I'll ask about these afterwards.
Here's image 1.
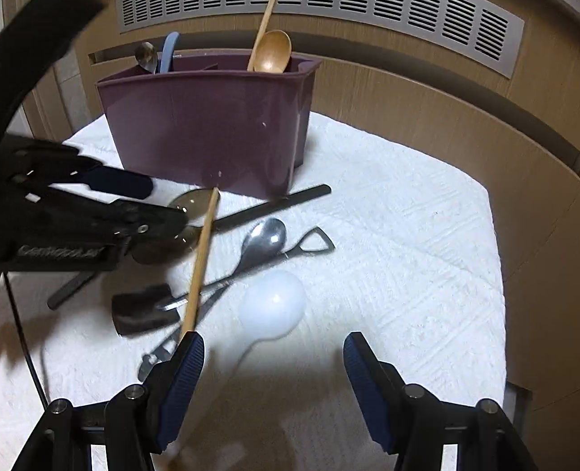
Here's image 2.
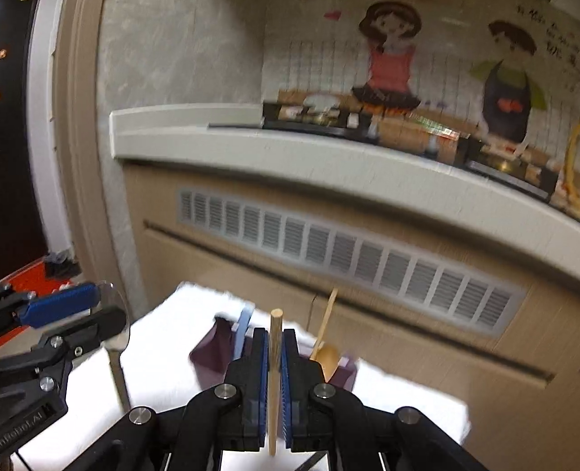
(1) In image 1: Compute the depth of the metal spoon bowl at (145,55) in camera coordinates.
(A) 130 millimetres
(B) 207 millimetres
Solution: B
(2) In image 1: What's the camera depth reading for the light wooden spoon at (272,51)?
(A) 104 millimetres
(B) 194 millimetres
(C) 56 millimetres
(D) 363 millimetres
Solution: B
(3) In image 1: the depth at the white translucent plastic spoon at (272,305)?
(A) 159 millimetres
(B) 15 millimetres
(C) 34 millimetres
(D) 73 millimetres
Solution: A
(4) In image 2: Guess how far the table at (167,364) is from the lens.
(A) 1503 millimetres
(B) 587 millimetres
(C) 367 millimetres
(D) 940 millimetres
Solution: C
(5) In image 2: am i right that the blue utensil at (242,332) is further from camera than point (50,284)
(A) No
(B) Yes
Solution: A
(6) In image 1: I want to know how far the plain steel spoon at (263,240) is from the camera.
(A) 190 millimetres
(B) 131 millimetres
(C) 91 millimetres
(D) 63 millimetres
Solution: A
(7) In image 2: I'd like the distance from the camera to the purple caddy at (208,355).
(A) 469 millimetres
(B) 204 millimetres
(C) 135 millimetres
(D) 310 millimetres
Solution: D
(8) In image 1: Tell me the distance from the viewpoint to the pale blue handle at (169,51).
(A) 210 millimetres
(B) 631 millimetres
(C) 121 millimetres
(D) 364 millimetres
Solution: A
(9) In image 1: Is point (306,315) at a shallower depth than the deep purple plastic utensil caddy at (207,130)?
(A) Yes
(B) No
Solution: A
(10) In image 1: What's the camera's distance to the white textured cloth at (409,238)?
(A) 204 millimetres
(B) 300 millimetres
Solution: A
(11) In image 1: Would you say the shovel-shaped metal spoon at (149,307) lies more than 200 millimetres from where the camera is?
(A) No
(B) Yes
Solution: A
